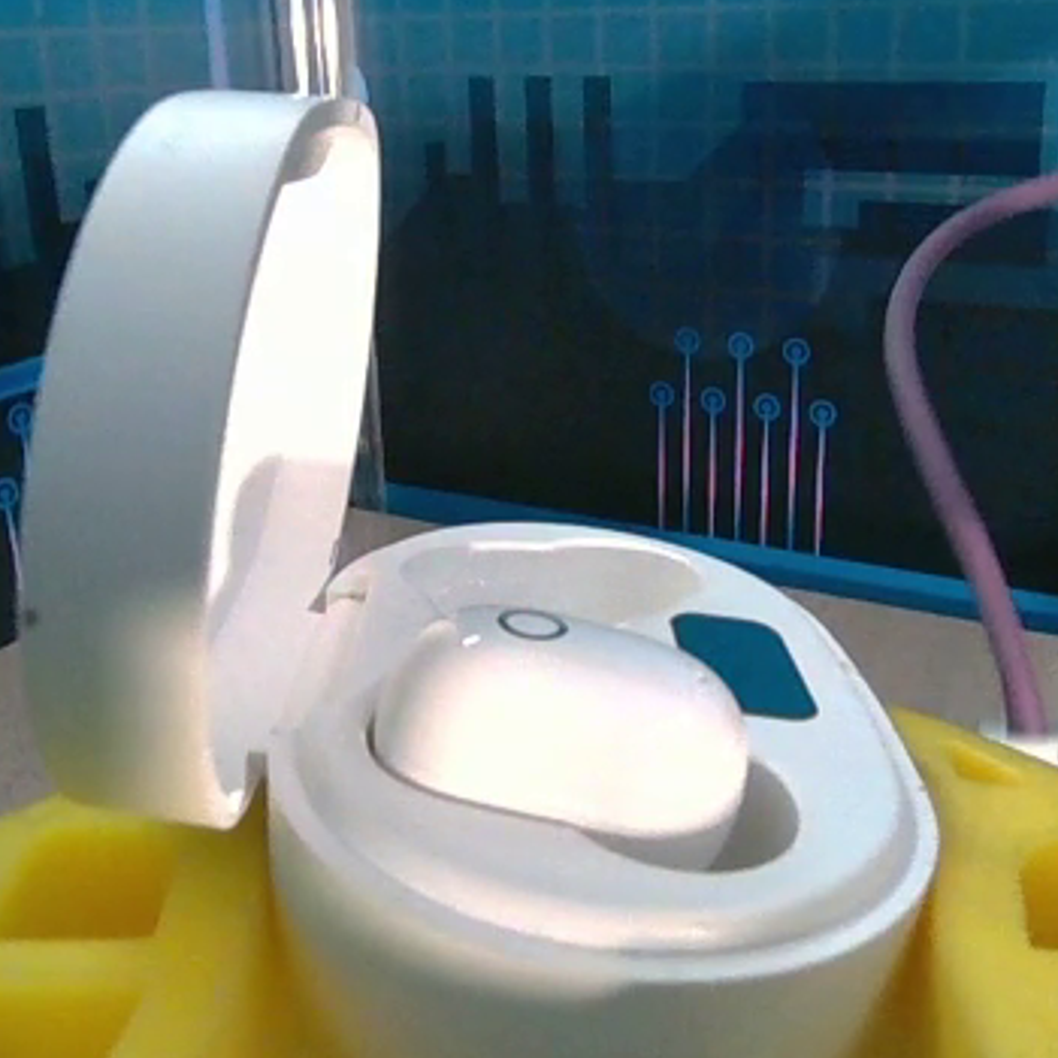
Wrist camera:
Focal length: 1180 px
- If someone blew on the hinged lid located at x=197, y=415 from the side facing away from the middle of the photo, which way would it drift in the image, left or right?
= right
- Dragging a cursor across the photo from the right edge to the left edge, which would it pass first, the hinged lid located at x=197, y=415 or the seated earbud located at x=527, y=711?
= the seated earbud
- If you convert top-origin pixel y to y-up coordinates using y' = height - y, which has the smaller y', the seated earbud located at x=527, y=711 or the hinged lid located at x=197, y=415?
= the seated earbud
